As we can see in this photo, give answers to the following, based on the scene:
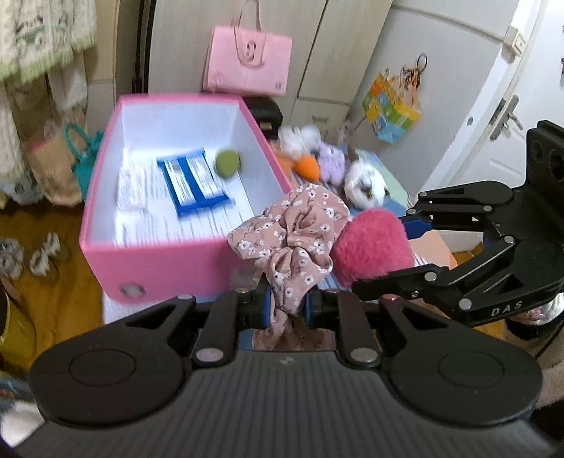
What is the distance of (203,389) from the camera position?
4.4 cm

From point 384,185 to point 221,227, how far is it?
27.9 centimetres

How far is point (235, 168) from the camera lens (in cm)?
41.1

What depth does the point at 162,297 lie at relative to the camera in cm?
23.8

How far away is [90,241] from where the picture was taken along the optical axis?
17.6 centimetres

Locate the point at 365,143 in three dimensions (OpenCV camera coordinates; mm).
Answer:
(416, -383, 1285)

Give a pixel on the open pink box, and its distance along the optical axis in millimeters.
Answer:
(169,261), 197 millimeters

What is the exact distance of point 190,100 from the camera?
0.38m

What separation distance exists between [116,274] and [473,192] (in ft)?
1.01

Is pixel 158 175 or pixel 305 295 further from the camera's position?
pixel 158 175

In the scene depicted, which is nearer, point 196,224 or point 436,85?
point 196,224

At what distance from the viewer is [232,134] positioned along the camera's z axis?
446 mm

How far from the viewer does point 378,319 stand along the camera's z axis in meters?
0.09

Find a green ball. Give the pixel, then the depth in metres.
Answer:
(227, 162), 0.403 metres

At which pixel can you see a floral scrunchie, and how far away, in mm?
(293, 236), 156 mm

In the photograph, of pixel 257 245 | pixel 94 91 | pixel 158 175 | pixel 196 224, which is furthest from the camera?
pixel 94 91

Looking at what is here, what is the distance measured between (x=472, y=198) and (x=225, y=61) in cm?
94.4

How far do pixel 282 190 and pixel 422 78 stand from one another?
39.25 inches

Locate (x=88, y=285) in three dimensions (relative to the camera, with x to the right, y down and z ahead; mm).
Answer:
(-781, 271, 808)

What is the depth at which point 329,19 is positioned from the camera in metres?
0.91
